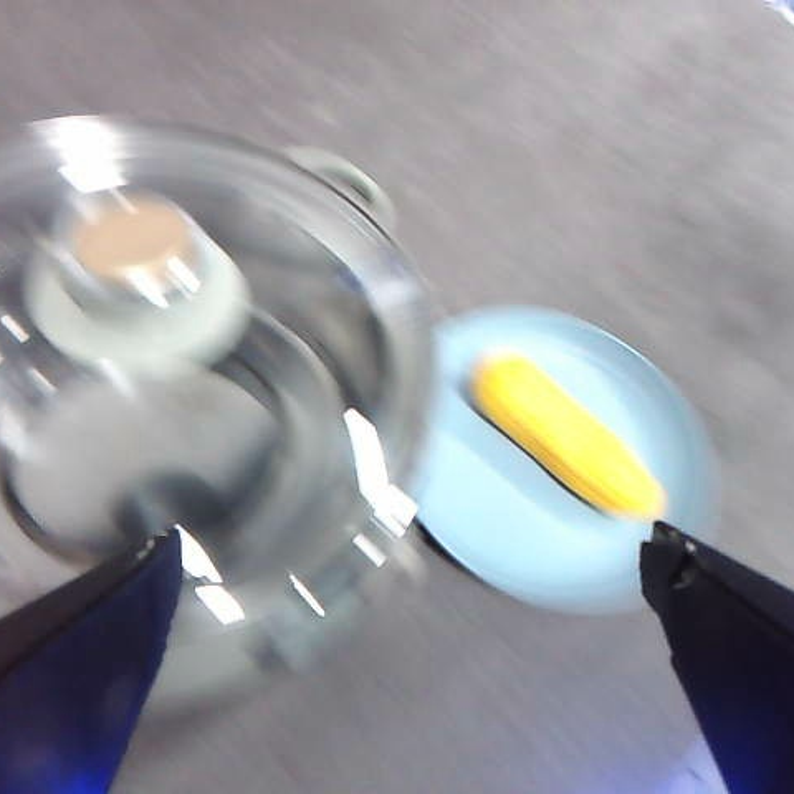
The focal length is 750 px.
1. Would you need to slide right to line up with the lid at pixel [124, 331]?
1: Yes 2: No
2
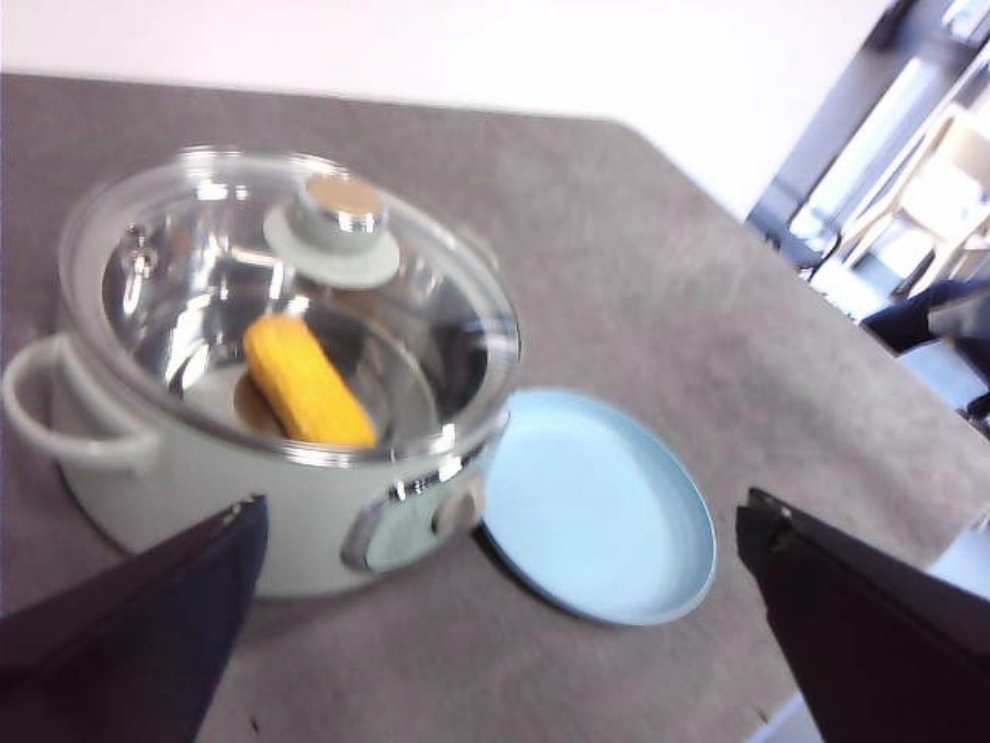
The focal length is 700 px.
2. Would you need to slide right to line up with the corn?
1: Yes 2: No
2
